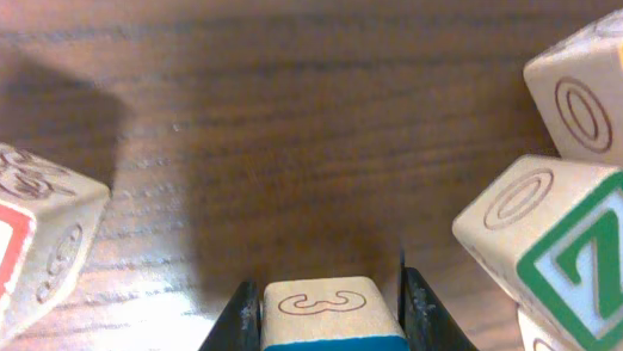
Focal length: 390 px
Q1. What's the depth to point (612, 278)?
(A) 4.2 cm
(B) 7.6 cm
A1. (B) 7.6 cm

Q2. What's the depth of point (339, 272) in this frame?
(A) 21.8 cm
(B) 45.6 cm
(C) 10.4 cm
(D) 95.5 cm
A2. (C) 10.4 cm

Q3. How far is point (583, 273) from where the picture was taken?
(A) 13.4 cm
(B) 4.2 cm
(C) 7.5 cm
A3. (C) 7.5 cm

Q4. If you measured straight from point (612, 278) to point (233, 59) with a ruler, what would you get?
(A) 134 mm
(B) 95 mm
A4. (B) 95 mm

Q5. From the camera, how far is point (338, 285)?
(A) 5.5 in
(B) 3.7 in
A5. (B) 3.7 in

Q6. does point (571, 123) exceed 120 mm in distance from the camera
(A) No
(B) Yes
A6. (A) No

